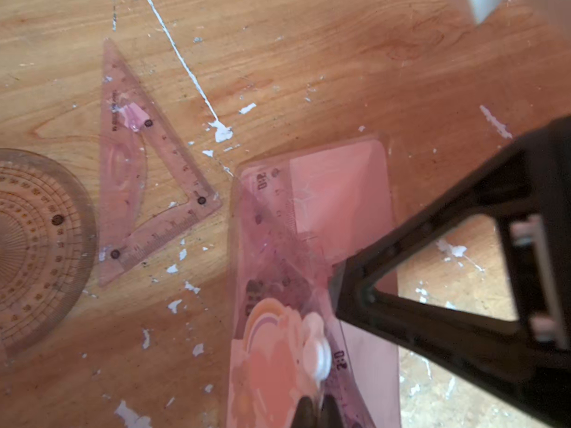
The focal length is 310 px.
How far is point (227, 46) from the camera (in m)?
0.19
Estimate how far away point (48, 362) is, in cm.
13.9
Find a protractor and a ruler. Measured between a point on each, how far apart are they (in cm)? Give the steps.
Protractor: at (19, 207), depth ≈ 15.3 cm
Ruler: at (134, 124), depth ≈ 17.1 cm
Offset in the image plane ≈ 6.4 cm
Depth offset = 17.1 − 15.3 = 1.8 cm
Total distance = √(offset in the image plane² + depth offset²) = √(6.4² + 1.8²) = 6.6 cm
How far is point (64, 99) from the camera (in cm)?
16.9
